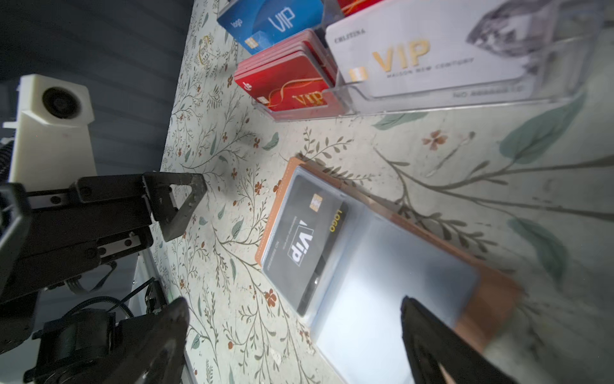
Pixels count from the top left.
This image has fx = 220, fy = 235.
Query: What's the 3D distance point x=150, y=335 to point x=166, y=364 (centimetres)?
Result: 1.8 centimetres
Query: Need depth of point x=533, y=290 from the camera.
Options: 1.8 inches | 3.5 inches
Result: 3.5 inches
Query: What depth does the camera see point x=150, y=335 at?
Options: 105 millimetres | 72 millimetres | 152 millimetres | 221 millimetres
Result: 72 millimetres
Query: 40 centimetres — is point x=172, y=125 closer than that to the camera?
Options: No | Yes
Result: No
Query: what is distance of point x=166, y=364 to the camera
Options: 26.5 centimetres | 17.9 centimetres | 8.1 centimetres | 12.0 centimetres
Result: 8.1 centimetres
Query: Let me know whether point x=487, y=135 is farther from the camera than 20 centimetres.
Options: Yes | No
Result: No
